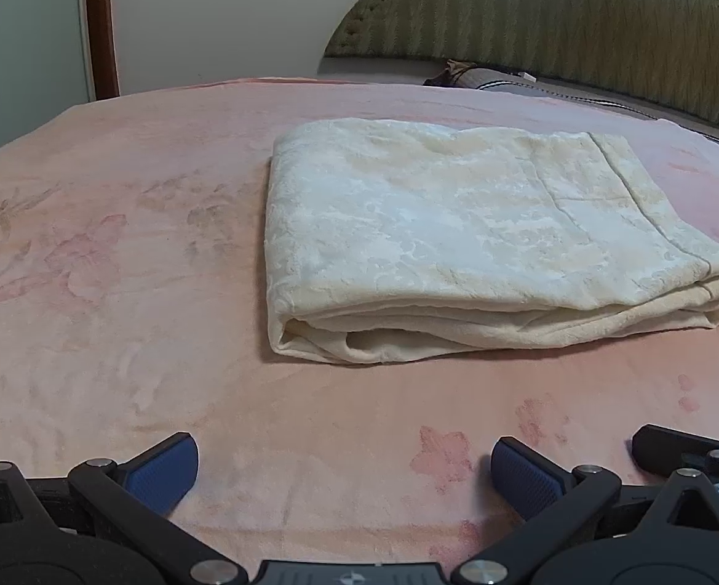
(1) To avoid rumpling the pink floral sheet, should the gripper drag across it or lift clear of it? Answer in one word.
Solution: Lift
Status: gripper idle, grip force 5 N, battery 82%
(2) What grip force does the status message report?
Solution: 5 N
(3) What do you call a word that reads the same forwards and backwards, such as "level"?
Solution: A palindrome
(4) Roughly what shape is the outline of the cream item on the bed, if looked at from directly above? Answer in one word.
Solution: Rectangular
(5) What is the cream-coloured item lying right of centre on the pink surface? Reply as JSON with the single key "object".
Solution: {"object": "folded cloth"}
(6) Depth of the pink floral bedspread at [48, 300] from the viewer, in millimetres? No need to be exact. Just the number.
Solution: 219
